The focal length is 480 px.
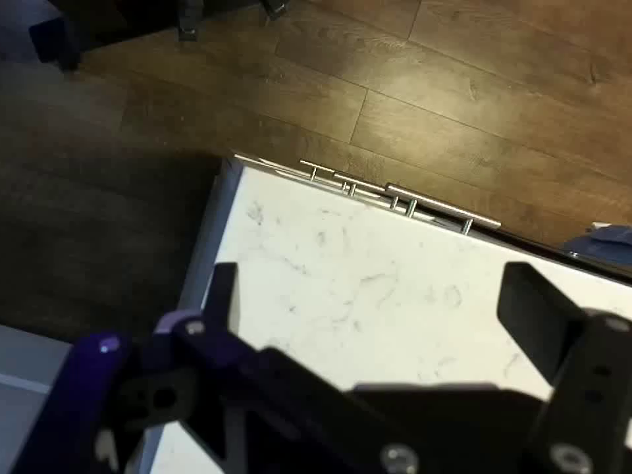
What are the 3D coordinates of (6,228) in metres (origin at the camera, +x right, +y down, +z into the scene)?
(-0.769, -0.022, 1.153)

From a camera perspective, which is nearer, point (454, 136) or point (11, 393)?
point (11, 393)

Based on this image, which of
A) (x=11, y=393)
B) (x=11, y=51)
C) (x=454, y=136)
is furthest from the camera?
(x=454, y=136)

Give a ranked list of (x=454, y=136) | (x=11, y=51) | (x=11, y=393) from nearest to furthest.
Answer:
(x=11, y=393) → (x=11, y=51) → (x=454, y=136)

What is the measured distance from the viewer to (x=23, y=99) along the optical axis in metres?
1.10

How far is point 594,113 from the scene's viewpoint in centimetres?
141.4

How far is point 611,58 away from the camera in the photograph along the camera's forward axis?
54.51 inches

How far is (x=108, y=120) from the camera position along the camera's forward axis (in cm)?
114.6

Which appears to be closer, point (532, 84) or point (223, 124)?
point (223, 124)

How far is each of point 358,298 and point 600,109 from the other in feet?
4.30

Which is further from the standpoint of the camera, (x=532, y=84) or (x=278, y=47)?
(x=532, y=84)

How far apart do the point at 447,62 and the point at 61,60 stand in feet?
3.10

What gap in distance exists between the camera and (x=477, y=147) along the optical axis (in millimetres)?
1360

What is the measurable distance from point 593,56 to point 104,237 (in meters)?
1.40

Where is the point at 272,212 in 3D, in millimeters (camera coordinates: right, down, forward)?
(-36, -20, 395)

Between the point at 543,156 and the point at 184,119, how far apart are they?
0.99m

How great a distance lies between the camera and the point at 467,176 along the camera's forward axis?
137.4 cm

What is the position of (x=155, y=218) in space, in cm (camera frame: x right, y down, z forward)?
(-41.6, -4.7, 122.2)

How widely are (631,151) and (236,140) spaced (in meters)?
1.14

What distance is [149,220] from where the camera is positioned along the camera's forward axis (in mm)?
1219

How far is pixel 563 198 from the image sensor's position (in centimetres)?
145.6

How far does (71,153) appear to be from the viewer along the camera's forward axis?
1.15 meters

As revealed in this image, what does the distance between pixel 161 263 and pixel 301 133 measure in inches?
19.64
